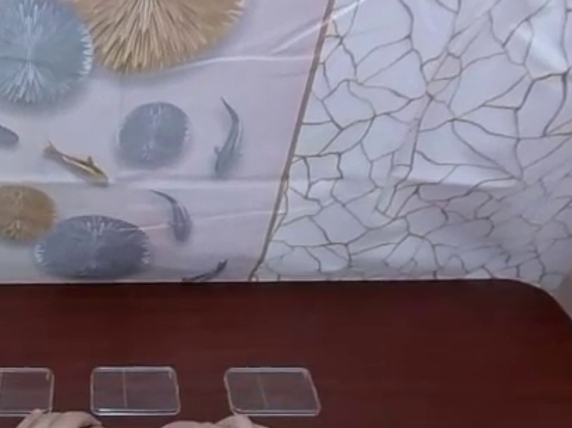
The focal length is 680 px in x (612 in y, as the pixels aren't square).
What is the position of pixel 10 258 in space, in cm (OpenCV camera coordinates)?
(-28.6, 4.8, 67.7)

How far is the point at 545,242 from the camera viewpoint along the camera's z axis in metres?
0.830

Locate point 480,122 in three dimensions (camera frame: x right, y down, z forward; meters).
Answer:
(0.161, -0.085, 0.677)

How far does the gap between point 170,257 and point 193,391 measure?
16.3cm

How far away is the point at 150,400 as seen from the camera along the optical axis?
617mm

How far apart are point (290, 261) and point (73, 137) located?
0.951ft

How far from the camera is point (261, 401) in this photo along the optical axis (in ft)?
2.076

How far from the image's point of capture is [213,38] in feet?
1.824

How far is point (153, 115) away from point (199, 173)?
81 millimetres

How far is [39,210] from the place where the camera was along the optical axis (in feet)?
2.089

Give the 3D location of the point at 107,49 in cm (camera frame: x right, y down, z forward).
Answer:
(-13.8, -14.4, 53.5)

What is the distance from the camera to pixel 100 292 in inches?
30.10

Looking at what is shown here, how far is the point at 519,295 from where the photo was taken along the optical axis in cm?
87.8

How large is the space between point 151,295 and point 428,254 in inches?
11.94

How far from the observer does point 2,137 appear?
1.871 feet

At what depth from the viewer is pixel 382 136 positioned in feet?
2.138
